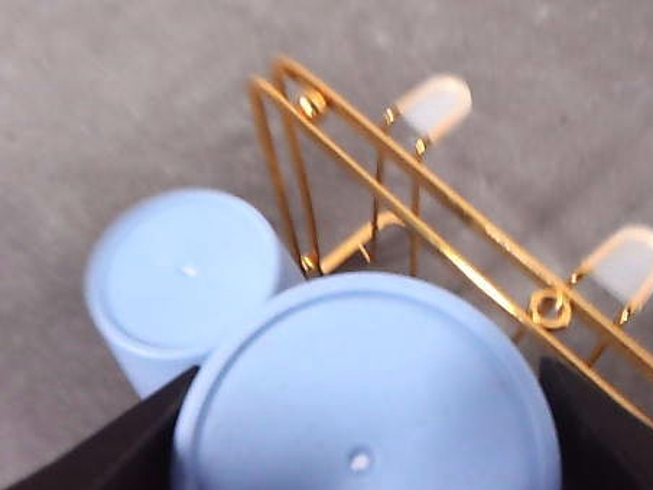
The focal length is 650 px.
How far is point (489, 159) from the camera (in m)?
0.38
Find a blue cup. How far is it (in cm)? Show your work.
Location: (189, 260)
Opposite edges: (99, 328), (265, 221)
Size in the image = sqrt((265 - 99)**2 + (328 - 221)**2) = 197 px
True size ~ 5.2 cm
Depth = focal length * true size / size in the image = 650 * 5.2 / 197 = 17.2 cm
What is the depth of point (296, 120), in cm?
19.1
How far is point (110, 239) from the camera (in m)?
0.18
